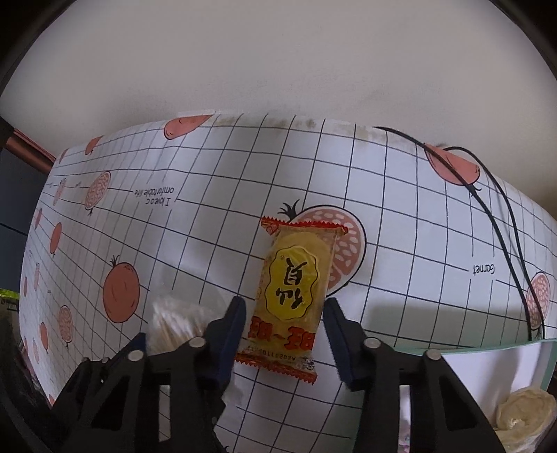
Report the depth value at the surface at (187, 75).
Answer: 18.7 centimetres
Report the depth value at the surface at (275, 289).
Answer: 11.9 centimetres
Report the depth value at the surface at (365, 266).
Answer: 13.8 centimetres
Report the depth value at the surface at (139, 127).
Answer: 23.2 centimetres
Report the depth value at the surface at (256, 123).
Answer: 18.5 centimetres
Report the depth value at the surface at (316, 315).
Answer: 11.2 centimetres
